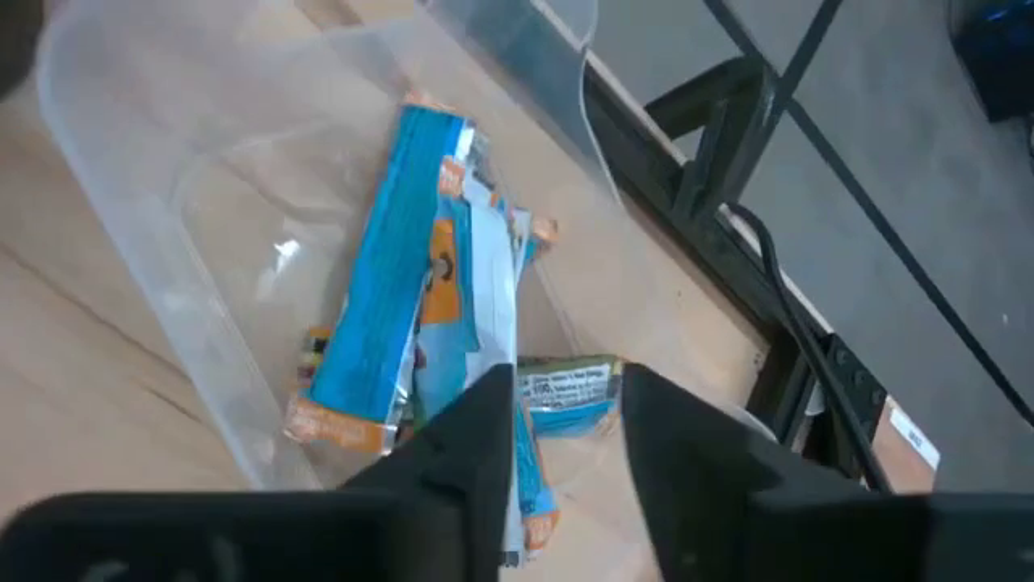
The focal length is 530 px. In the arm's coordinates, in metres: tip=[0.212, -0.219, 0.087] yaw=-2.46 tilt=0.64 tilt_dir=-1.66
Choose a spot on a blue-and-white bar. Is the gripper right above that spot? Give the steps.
Blue-and-white bar: at (483, 324)
Where the gripper would land: (420, 363)
Error right in the picture ≈ 0.001 m
Error up in the picture ≈ 0.014 m
Picture right, in the arm's axes = (cos(yaw), sin(yaw)) = (cos(-2.46), sin(-2.46)) = (-0.777, -0.630)
Picture up, in the arm's axes = (-sin(yaw), cos(yaw)) = (0.630, -0.777)
Move = error right × picture right + error up × picture up = 0.001 × (-0.777, -0.630) + 0.014 × (0.630, -0.777) = (0.008, -0.012) m
Target = tip + move = (0.212, -0.219) + (0.008, -0.012) = (0.220, -0.231) m
Distance to move = √(0.008² + (-0.012)²) = 0.014 m
Lined up (within 0.02 m)? 0.014 < 0.02, so yes
